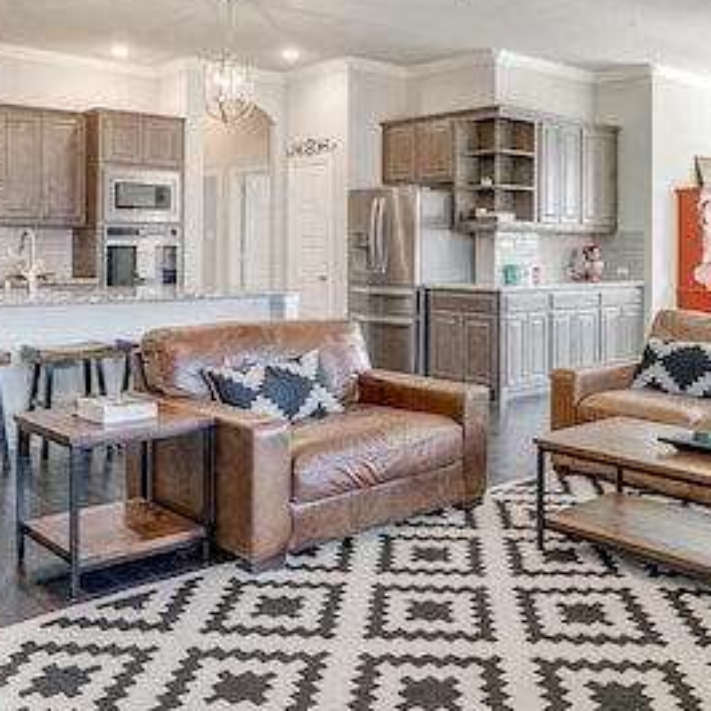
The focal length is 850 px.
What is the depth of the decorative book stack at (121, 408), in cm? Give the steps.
Edge pixels: (74, 413), (158, 407)
Actual size ≈ 31.6 cm
Apparent size = √((158 − 74)² + (413 − 407)²) = 84 px
Depth = focal length × actual size ÷ apparent size = 850 × 31.6 ÷ 84 = 319.8 cm
